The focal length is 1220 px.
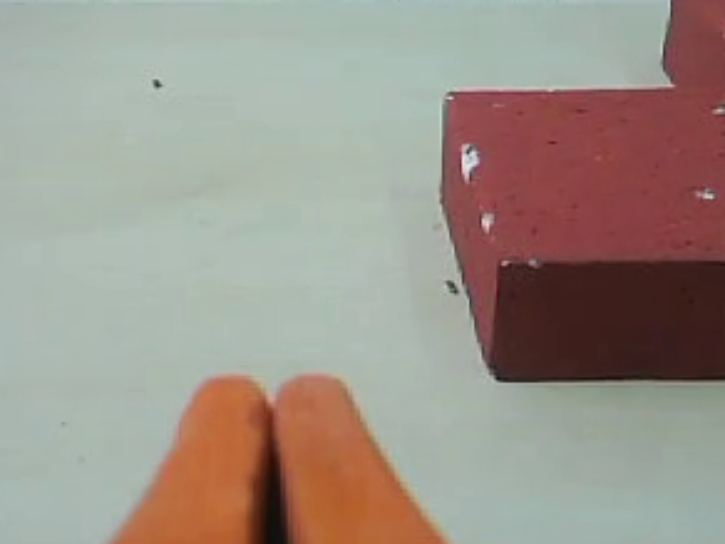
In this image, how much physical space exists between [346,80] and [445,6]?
0.368 feet

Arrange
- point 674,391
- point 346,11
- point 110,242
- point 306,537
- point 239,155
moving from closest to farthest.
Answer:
point 306,537 < point 674,391 < point 110,242 < point 239,155 < point 346,11

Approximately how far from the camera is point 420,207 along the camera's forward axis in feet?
1.672

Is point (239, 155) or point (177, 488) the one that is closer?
point (177, 488)

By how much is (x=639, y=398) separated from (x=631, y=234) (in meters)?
0.055

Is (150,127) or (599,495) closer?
(599,495)

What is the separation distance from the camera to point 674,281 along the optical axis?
403 mm

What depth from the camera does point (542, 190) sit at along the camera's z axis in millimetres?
429

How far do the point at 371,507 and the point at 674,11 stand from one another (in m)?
0.553

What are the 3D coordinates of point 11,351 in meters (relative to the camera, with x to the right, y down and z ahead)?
(-0.122, 0.028, 0.422)

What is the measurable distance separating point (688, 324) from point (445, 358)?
3.15 inches

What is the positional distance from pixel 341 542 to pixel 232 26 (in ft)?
1.935

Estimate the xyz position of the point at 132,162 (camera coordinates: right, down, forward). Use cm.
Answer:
(-10.1, -4.8, 53.0)

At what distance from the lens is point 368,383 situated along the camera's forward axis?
0.417 m

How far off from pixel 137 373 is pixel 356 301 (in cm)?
8.7

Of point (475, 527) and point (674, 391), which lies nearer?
point (475, 527)

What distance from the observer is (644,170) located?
442mm

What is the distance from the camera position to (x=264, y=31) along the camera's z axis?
648mm

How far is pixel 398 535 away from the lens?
0.291 feet

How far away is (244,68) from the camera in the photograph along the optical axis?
0.610 meters

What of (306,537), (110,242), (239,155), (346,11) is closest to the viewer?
(306,537)

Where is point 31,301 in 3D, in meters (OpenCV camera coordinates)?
(-0.122, 0.011, 0.444)

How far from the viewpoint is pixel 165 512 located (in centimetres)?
9.1
